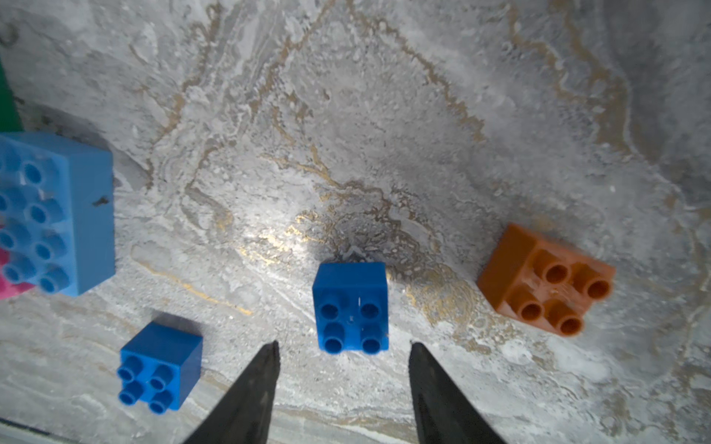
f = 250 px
If you crop this photo from the top edge downward, is the light-blue brick at 54,213 the last of the two to be cut away, compared with the blue brick at 350,308? Answer: No
Which way would you flick the blue brick at 350,308, right or left from the camera's view, to shrink its gap to the light-blue brick at 54,213? Answer: Left
For a person standing where the camera is and facing the same way, which hand, left or right, is farther from the light-blue brick at 54,213? Answer: Right
